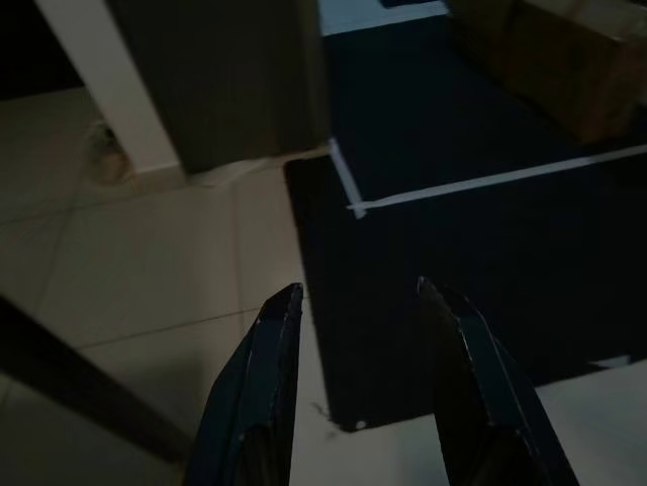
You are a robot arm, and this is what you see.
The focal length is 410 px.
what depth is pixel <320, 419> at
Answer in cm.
Estimated at 79.5 centimeters.
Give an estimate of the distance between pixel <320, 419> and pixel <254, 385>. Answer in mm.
Around 789 millimeters.
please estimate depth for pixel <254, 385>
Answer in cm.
Maybe 7.2 centimeters.
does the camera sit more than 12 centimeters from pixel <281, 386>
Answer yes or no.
no
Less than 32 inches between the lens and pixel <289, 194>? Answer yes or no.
no
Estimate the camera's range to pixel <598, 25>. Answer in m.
About 1.042 meters.
